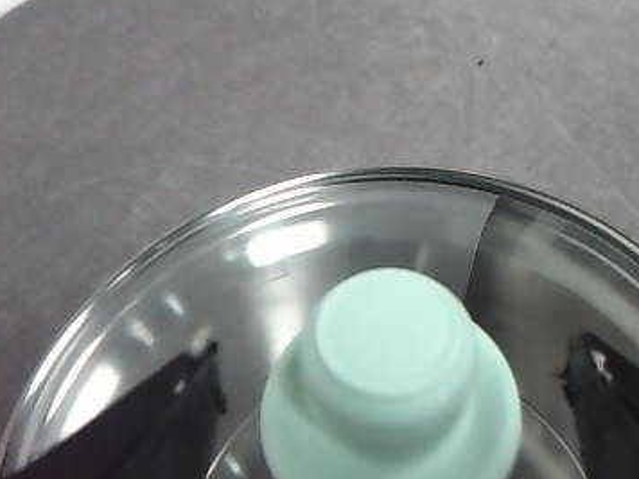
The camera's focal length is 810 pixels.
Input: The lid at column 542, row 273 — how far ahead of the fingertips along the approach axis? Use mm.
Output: Something like 85 millimeters.
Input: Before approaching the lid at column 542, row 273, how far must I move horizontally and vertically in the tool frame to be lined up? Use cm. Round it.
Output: Move 4 centimeters right and 3 centimeters down.
